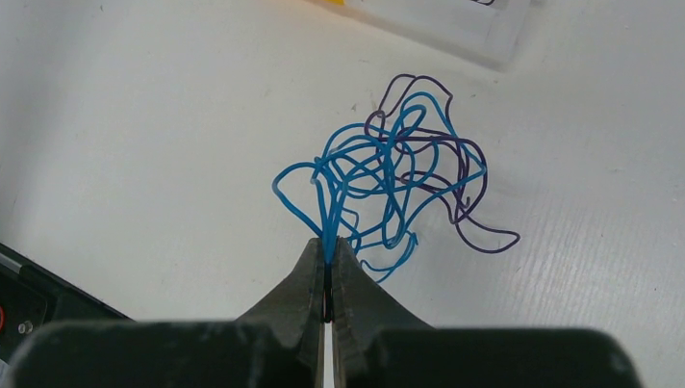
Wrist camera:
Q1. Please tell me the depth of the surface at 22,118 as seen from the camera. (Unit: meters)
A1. Depth: 0.447 meters.

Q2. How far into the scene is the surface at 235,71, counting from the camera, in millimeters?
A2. It's about 356 millimeters away.

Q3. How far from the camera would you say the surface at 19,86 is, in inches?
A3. That's 17.8 inches.

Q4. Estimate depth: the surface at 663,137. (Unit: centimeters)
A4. Roughly 25.1 centimeters.

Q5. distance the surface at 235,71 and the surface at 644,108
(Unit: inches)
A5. My estimate is 11.8 inches.

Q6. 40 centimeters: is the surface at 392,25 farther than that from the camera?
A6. no

